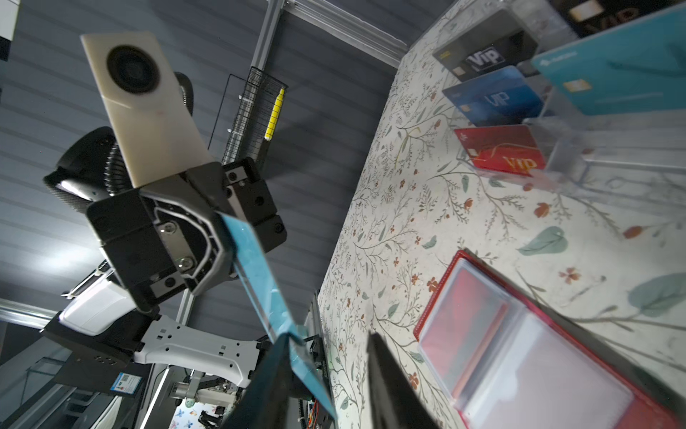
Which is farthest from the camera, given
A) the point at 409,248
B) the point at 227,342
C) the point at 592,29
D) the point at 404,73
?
the point at 404,73

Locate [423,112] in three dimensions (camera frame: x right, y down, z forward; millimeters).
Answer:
(168, -163, 435)

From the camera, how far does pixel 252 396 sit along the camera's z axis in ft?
0.209

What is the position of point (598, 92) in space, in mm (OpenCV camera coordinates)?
(147, -60, 132)

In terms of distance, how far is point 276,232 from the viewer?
7.06 inches

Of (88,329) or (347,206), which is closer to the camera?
(88,329)

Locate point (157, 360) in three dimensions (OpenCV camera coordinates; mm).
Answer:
(-293, 241, 407)

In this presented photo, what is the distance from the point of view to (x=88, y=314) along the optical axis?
1.074ft

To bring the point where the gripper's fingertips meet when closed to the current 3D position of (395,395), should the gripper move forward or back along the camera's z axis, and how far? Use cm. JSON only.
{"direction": "back", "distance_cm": 3.2}

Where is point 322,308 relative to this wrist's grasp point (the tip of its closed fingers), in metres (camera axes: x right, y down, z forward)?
(-0.020, 0.206, 0.570)

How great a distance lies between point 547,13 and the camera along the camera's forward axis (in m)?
0.133

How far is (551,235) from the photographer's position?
17.3cm

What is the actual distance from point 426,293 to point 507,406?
0.411ft

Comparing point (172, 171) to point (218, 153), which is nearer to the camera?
point (172, 171)

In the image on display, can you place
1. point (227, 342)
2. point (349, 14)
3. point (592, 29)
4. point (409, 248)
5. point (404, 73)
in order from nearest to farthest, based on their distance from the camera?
point (592, 29)
point (409, 248)
point (227, 342)
point (404, 73)
point (349, 14)

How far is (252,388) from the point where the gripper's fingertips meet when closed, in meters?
0.035

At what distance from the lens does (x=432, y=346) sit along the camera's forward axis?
8.90 inches

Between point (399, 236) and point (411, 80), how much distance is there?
361 mm

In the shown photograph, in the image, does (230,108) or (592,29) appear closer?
(592,29)

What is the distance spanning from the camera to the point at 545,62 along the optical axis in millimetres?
135

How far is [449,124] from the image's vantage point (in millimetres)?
343

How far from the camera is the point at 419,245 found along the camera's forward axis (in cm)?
32.2

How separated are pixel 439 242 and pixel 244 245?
0.253m

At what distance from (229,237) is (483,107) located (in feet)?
0.748

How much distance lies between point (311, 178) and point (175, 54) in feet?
1.548

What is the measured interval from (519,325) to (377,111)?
67.4 centimetres

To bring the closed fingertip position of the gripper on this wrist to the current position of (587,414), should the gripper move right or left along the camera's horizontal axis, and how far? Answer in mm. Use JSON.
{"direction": "right", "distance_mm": 133}
